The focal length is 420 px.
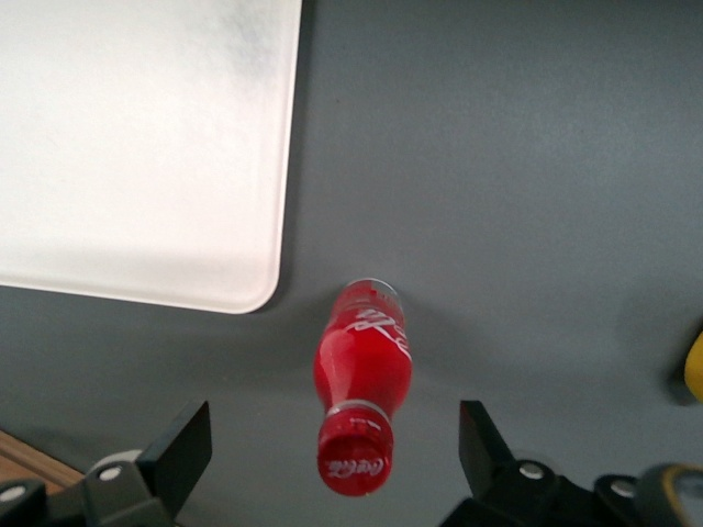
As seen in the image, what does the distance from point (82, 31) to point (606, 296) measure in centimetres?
43.1

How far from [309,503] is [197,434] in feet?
0.911

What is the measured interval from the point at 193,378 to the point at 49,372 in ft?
0.397

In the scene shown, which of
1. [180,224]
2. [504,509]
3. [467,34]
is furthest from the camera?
[180,224]

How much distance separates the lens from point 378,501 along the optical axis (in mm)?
359

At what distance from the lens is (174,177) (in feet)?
1.033

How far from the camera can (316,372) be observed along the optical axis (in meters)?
0.213

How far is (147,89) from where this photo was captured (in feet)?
0.998

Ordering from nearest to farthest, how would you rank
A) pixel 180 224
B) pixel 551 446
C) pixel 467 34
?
pixel 467 34
pixel 180 224
pixel 551 446

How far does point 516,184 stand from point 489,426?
23.3 cm

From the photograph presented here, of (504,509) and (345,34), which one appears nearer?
(504,509)

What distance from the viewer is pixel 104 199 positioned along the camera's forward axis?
31.9 cm

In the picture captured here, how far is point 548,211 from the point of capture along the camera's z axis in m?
0.311

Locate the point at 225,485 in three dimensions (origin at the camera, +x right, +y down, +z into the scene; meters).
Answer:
(-0.112, 0.191, 0.360)

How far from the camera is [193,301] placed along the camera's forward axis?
1.085 feet

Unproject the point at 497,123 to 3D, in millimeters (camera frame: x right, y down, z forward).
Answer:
(100, -101, 301)

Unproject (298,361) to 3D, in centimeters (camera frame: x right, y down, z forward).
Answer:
(-4.7, 7.8, 33.8)

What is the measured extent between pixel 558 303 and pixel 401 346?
168mm

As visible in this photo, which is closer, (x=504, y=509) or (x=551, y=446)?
(x=504, y=509)

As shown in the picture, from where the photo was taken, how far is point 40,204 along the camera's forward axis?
0.321 meters

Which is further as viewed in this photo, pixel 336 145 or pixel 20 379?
pixel 20 379

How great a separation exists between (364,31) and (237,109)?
105mm

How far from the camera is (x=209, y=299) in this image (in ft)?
1.082
